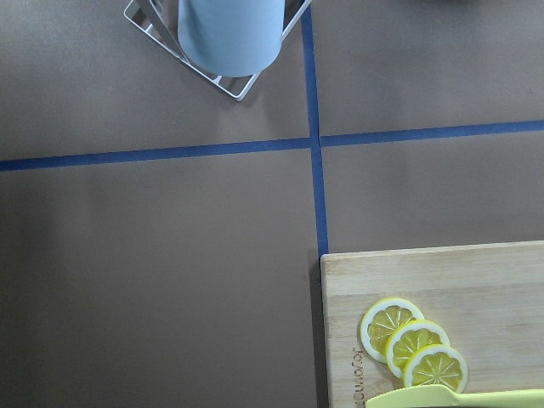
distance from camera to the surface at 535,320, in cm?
35.6 cm
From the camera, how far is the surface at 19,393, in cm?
37.5 cm
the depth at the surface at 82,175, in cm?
37.6 cm
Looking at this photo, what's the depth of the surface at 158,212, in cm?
37.5 cm
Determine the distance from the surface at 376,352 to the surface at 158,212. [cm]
23.8 cm
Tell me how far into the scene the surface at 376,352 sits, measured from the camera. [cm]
35.4 cm
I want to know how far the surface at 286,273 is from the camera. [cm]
37.3 cm
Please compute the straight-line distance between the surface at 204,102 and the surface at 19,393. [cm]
33.0 cm
